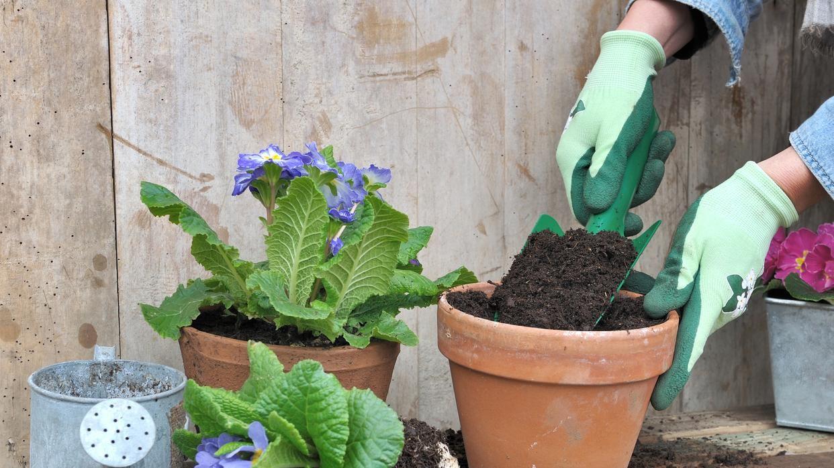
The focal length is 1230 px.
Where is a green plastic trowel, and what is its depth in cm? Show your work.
Pixel: (618, 206)
Endpoints: (595, 326), (660, 121)
Size in the image = √((660 − 595)² + (326 − 121)²) = 215 px
Actual size ≈ 20.3 cm
Depth = focal length × actual size / size in the image = 1230 × 20.3 / 215 = 116.1 cm
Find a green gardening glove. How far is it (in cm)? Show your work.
Pixel: (716, 265)
Endpoints: (652, 403), (761, 169)
Size in the image = √((761 − 652)² + (403 − 169)²) = 258 px
Actual size ≈ 22.3 cm
Depth = focal length × actual size / size in the image = 1230 × 22.3 / 258 = 106.3 cm
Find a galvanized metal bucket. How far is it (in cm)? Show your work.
Pixel: (104, 413)
Endpoints: (31, 418), (181, 408)
Size in the image = √((181 − 31)² + (418 − 408)²) = 150 px
Actual size ≈ 11.4 cm
Depth = focal length × actual size / size in the image = 1230 × 11.4 / 150 = 93.5 cm
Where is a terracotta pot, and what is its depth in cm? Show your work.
Pixel: (334, 360)
Endpoints: (182, 357), (393, 367)
Size in the image = √((393 − 182)² + (367 − 357)²) = 211 px
Actual size ≈ 17.7 cm
Depth = focal length × actual size / size in the image = 1230 × 17.7 / 211 = 103.2 cm
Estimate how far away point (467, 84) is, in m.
1.262
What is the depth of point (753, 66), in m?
1.385
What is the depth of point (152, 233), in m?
1.166
